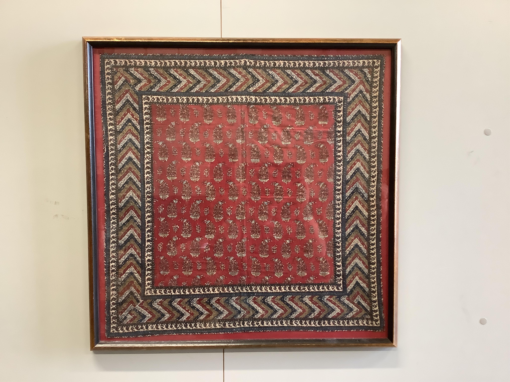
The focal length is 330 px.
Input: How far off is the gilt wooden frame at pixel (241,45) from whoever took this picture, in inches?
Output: 38.9in
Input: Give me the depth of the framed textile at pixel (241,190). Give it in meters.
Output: 1.011m
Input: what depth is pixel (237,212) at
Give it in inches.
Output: 39.9in
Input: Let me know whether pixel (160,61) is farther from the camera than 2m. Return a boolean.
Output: false
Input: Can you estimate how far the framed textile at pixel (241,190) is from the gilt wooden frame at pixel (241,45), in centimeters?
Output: 43.9cm
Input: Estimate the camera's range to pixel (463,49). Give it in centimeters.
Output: 103.2cm
